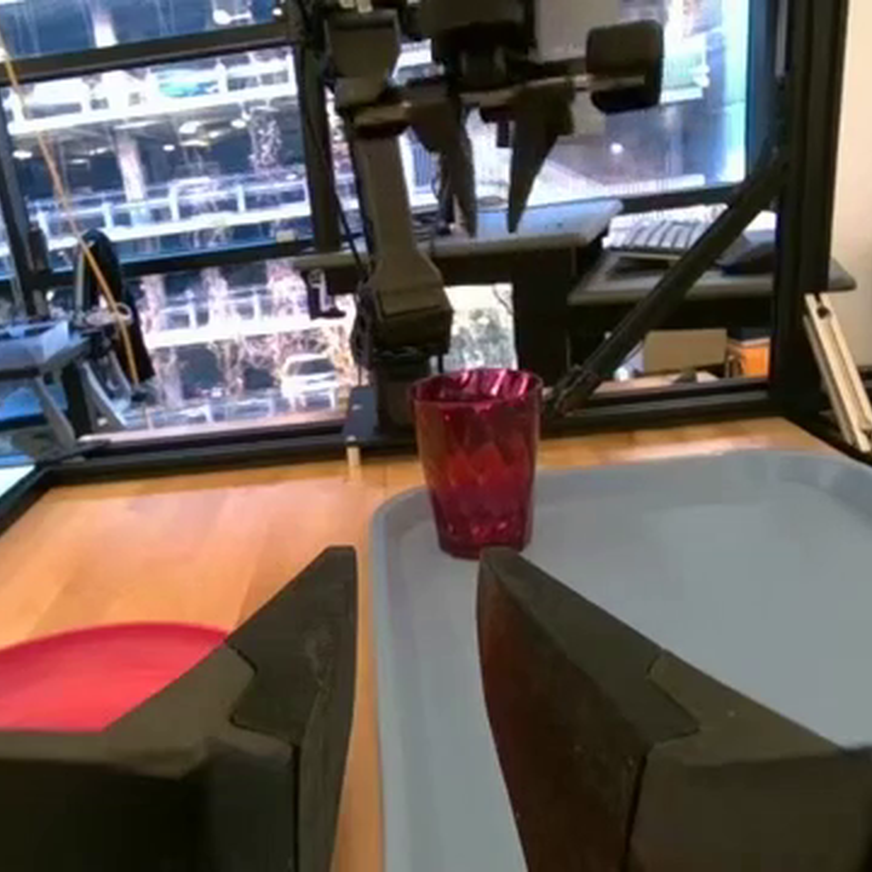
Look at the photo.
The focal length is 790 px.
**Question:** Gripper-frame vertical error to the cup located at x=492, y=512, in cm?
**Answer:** 16.8 cm down

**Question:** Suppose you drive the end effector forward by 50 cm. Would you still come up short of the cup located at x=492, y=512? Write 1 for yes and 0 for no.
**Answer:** 0

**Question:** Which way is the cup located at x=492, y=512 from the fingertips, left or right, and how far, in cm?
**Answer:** 9.0 cm to the right

